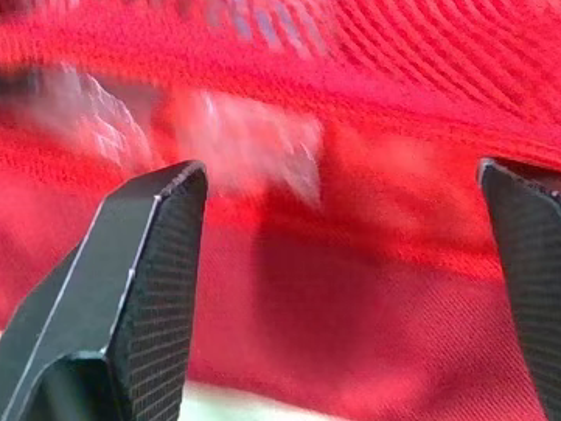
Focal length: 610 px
- Checking: how far is the spot at pixel (403, 25) from my camera right now?
[A] 11 cm
[B] 18 cm
- A
- What distance is the spot at pixel (358, 378) from the camera at?
[A] 6 cm
[B] 13 cm
- B
- Estimate the camera's range to the spot at pixel (17, 149).
[A] 7 cm
[B] 12 cm
- B
- Report the depth value at the spot at pixel (364, 31).
[A] 11 cm
[B] 16 cm
- A
